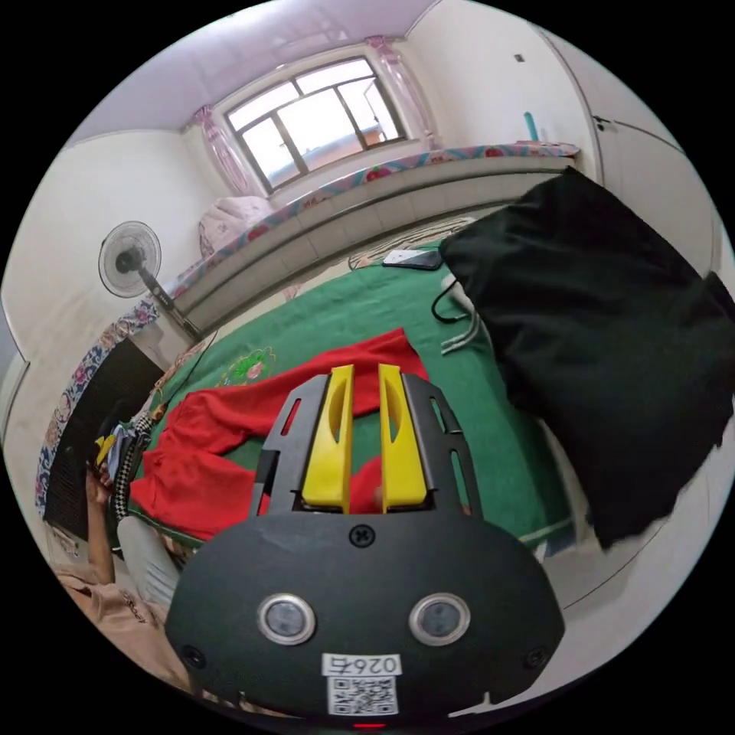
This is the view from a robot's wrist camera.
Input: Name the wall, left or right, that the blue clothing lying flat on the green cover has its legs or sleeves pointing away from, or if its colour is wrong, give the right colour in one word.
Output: Red
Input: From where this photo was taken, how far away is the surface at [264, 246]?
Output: 111.9 cm
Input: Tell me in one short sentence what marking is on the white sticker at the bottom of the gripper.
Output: It has a black-and-white QR code.
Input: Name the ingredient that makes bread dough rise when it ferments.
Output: Yeast
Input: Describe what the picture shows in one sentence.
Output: A gripper with yellow fingers is held over a bed with a green cover and red and black clothing, in a room with a window and a fan, while a person sits at the lower left.
